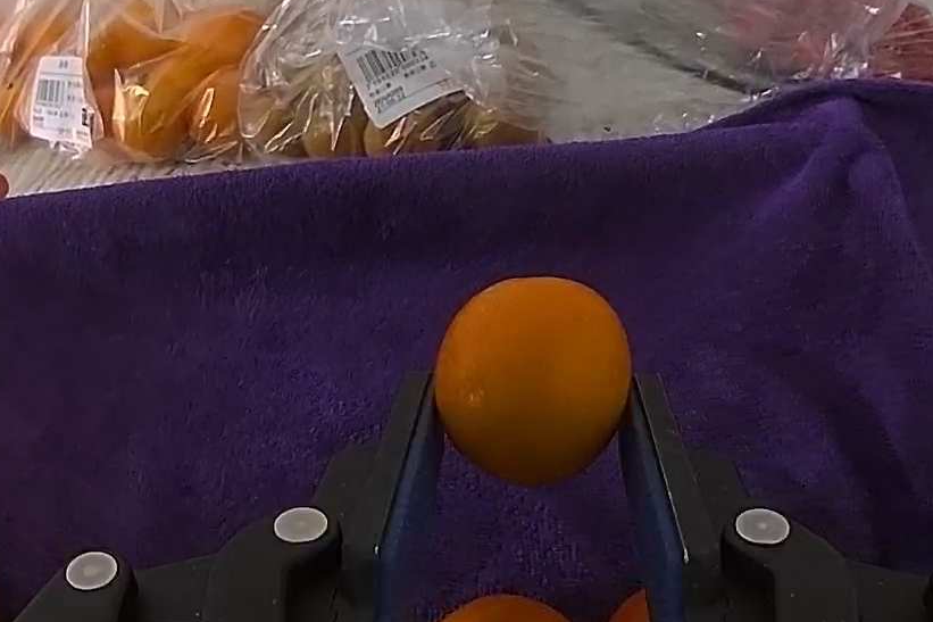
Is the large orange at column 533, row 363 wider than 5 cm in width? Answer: no
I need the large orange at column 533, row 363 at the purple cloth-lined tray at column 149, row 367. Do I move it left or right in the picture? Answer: left
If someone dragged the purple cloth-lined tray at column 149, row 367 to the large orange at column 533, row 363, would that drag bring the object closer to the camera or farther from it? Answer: closer
